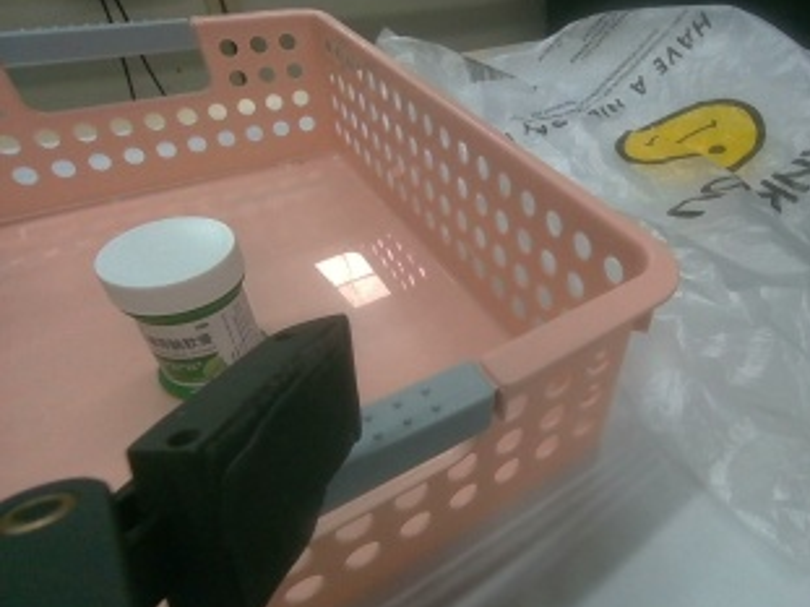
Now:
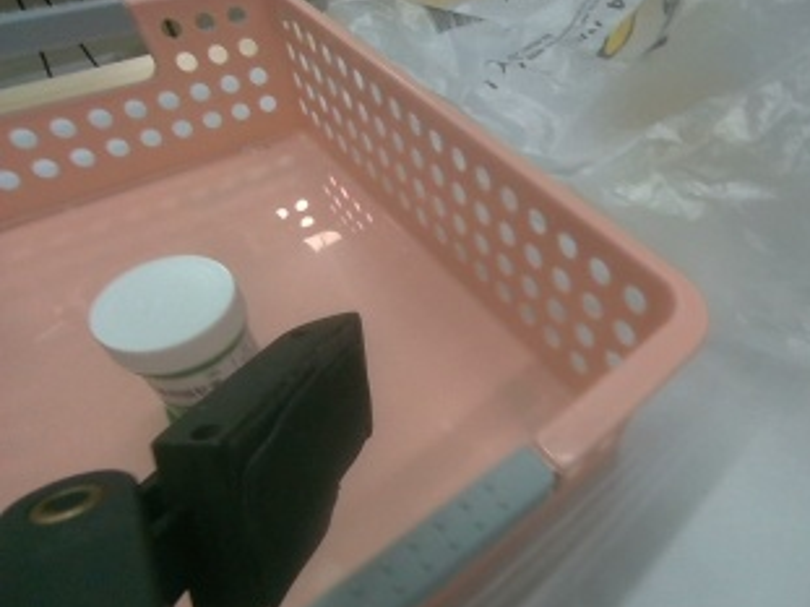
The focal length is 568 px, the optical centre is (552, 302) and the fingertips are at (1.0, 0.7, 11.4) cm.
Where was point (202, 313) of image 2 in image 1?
[202, 259]
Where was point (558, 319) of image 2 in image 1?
[546, 306]
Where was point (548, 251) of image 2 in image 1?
[537, 233]
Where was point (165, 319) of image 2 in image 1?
[165, 262]
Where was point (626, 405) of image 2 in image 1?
[578, 341]
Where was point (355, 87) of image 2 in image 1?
[381, 98]
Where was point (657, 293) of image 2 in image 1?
[632, 258]
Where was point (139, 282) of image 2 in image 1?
[149, 232]
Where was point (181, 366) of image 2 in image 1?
[173, 309]
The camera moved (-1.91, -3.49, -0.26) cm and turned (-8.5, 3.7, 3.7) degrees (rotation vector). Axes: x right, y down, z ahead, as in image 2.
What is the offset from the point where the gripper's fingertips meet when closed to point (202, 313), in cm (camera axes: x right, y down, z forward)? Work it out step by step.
Match in image 1: (202, 259)
Lens distortion: small
Without the rotation = (202, 259) rotated by (8.5, -3.7, -3.7) degrees = (136, 195)
Disparity in y = 195 - 313 = -118 px
Pixels from centre = 195 - 302 = -107 px
Depth = (focal length * move down - pixels from centre * move ahead) / disparity = (568 * (-3.49) - (-107) * (-0.26)) / (-118) = (-1982.32 - 27.82) / (-118) = -2010.14 / (-118) = 17.0 cm
Right of the camera = (x - centre x) * depth / focal length = (202 - 552) * 17.0 / 568 = -10.5 cm
Down from the camera = (y - centre y) * depth / focal length = (313 - 302) * 17.0 / 568 = 0.3 cm
Offset = (right, down, depth) - fingertips = (-10.5, 0.3, 17.0) - (1.0, 0.7, 11.4) = (-11.5, -0.4, 5.6) cm
Between the fingers? no
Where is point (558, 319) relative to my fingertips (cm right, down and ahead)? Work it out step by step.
Match in image 1: (546, 306)
Lens distortion: small
Without the rotation = (546, 306) rotated by (8.5, -3.7, -3.7) degrees = (506, 223)
Disparity in y = 223 - 319 = -96 px
Pixels from centre = 223 - 302 = -79 px
Depth = (focal length * move down - pixels from centre * move ahead) / disparity = (568 * (-3.49) - (-79) * (-0.26)) / (-96) = (-1982.32 - 20.54) / (-96) = -2002.86 / (-96) = 20.9 cm
Right of the camera = (x - centre x) * depth / focal length = (558 - 552) * 20.9 / 568 = 0.2 cm
Down from the camera = (y - centre y) * depth / focal length = (319 - 302) * 20.9 / 568 = 0.6 cm
Offset = (right, down, depth) - fingertips = (0.2, 0.6, 20.9) - (1.0, 0.7, 11.4) = (-0.8, -0.1, 9.5) cm
Between the fingers? no
